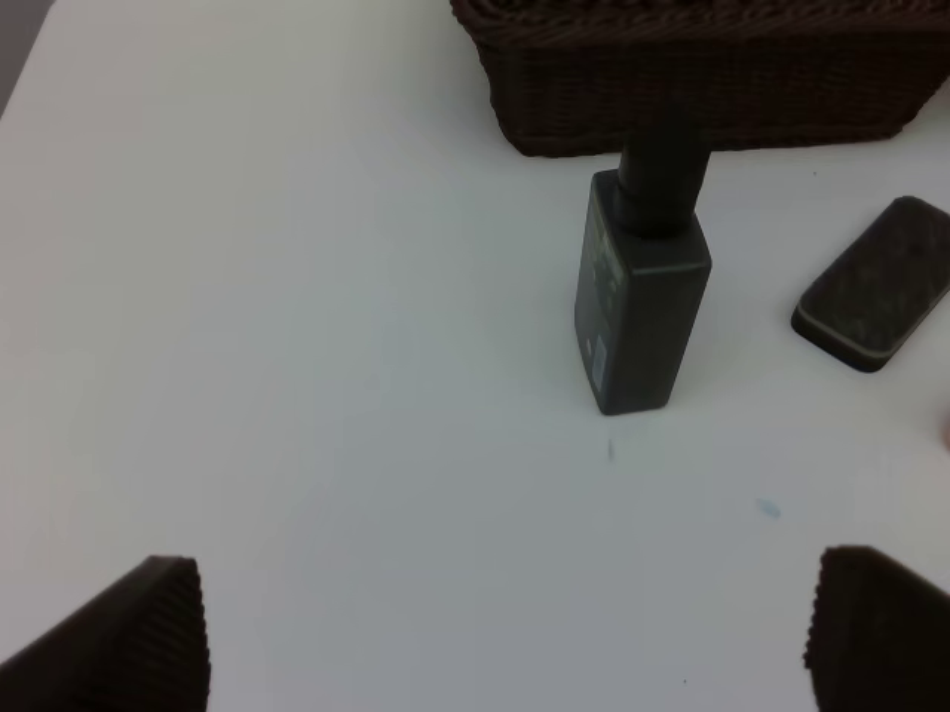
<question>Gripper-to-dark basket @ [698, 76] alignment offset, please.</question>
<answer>10.8 centimeters right, 2.9 centimeters up.</answer>
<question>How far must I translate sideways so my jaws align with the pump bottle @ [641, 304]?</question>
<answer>5.9 centimeters right.</answer>
